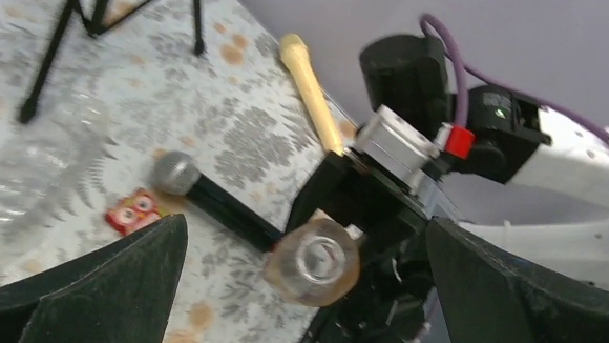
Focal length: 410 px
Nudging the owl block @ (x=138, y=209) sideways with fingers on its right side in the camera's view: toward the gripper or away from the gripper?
away from the gripper
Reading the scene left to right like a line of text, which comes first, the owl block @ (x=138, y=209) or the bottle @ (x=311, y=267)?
the owl block
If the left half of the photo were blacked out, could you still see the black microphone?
no
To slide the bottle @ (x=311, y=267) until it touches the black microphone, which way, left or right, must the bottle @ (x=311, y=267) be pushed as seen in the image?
left
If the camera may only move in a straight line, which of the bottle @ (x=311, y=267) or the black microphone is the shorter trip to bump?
the bottle
